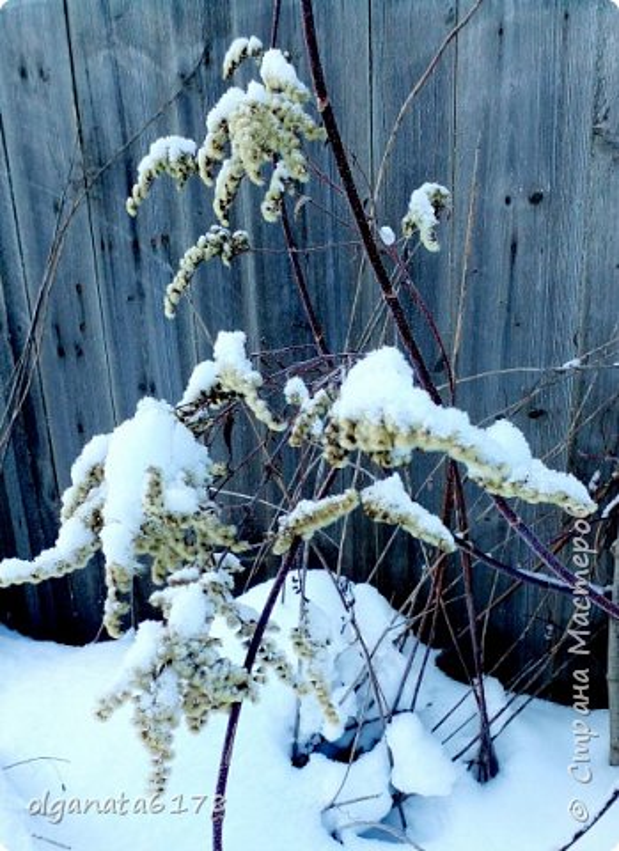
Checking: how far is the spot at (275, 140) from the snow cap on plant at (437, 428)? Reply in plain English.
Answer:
My estimate is 29.8cm.
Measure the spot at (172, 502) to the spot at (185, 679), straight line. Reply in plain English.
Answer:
Roughly 11.8cm.
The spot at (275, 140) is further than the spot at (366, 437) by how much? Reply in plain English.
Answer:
The spot at (275, 140) sits 18.3cm further back.
